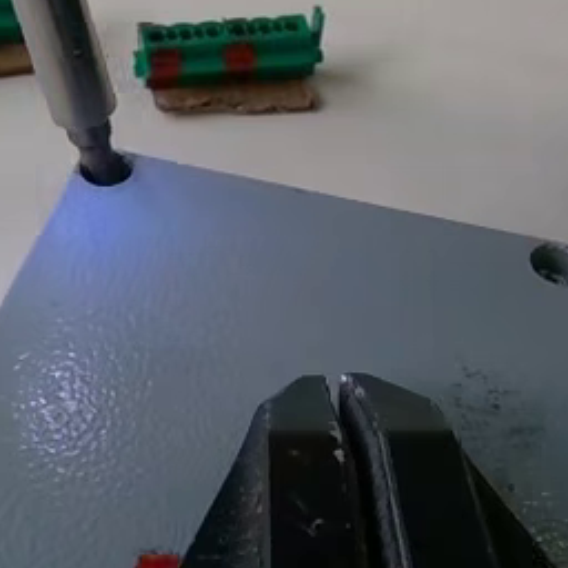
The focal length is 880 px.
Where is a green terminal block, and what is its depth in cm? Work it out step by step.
Pixel: (251, 47)
Edge pixels: (133, 58), (321, 42)
Span in pixels = √((321 − 133)² + (58 − 42)²) = 189 px
Physical span ≈ 4.9 cm
Depth = focal length × physical span / span in pixels = 880 × 4.9 / 189 = 22.8 cm
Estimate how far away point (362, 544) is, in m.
0.07
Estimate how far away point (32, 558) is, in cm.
9.7
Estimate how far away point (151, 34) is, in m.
0.22
